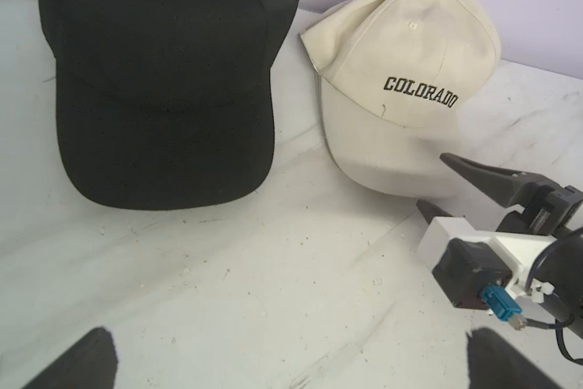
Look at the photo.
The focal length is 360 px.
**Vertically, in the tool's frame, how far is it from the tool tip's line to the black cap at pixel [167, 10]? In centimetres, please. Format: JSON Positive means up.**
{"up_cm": 5.4}

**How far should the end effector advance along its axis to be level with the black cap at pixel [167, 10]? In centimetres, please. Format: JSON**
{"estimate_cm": 20.5}

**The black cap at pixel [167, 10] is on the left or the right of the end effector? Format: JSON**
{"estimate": "left"}

